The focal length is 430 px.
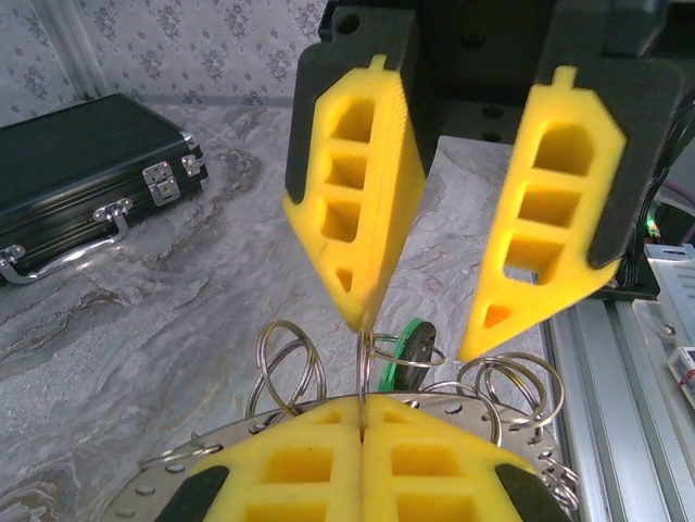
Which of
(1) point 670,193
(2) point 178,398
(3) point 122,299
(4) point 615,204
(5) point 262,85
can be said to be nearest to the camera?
(4) point 615,204

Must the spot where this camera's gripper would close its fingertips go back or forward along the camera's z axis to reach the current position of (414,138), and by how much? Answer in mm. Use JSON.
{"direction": "forward", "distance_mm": 25}

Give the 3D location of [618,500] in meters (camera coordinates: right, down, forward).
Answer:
(0.142, 0.128, 0.225)

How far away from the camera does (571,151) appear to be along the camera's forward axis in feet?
0.293

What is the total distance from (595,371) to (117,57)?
2.748 ft

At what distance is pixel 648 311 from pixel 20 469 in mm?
436

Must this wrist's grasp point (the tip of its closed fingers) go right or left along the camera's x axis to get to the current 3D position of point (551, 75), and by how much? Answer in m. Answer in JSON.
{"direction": "right", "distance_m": 0.038}

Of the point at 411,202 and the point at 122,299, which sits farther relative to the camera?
the point at 122,299

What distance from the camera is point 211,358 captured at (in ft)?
1.006

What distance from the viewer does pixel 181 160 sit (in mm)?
423

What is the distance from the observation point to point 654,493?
22.7 cm

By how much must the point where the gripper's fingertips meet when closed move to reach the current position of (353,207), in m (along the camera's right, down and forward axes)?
(-0.001, -0.048, 0.010)

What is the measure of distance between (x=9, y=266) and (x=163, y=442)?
0.221 m

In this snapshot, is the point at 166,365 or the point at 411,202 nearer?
the point at 411,202

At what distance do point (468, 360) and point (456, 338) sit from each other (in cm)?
21.9

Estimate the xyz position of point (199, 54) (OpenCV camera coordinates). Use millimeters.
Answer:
(-253, -340, 697)

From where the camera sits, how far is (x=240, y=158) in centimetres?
52.4

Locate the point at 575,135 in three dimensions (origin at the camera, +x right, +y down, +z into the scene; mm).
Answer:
(45, -26, 86)

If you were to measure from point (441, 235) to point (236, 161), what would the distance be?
27.3cm

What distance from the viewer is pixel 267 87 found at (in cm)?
70.8

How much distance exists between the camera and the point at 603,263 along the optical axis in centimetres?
8.4

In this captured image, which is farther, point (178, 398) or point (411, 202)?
point (178, 398)

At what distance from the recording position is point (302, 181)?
0.343 feet

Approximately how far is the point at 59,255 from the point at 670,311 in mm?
510

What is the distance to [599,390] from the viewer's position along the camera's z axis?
0.272 metres

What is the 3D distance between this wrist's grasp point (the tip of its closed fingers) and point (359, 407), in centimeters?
1.4

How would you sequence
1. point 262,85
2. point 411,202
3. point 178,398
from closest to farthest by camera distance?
point 411,202 → point 178,398 → point 262,85
